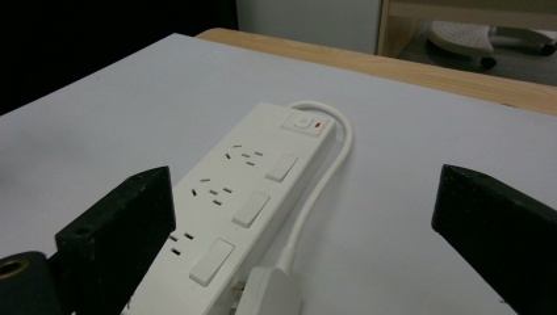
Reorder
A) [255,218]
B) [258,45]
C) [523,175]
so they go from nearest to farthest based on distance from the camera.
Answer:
[255,218] < [523,175] < [258,45]

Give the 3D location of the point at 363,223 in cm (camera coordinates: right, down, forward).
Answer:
(6.3, 5.0, 21.2)

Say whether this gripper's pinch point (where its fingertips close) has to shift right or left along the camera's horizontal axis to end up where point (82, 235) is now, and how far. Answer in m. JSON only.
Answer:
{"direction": "left", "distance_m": 0.049}

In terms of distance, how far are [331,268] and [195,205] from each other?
0.349ft

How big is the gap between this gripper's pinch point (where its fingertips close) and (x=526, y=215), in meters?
0.068

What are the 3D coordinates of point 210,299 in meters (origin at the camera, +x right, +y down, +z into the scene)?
(-0.038, 0.080, 0.160)

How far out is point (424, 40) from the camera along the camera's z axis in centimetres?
172.1

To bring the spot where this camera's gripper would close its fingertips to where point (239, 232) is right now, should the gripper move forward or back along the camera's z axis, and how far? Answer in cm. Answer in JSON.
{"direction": "forward", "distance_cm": 7.7}

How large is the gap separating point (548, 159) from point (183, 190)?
300 mm

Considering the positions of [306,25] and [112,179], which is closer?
[112,179]

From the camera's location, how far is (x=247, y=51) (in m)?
0.457

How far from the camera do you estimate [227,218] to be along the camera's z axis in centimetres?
19.8

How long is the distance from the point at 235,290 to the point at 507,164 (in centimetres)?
23.9

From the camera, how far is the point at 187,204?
0.213m

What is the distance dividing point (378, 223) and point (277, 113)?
5.45 inches

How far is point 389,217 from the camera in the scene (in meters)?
0.213

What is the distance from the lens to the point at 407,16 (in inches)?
49.41

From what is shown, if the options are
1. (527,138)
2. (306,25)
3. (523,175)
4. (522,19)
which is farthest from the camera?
(306,25)

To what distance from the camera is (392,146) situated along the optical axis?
26.7cm

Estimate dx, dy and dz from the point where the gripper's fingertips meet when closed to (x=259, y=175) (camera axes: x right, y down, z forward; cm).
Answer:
(-2.3, 0.8, 11.3)

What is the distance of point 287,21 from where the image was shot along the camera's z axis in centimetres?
146.8

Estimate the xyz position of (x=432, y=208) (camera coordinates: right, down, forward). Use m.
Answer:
(0.117, 0.038, 0.214)

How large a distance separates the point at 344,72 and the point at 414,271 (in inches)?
10.45

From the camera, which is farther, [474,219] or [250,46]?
[250,46]

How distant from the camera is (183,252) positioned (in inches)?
7.23

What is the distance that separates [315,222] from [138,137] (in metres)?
0.227

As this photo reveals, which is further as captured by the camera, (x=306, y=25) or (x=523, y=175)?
(x=306, y=25)
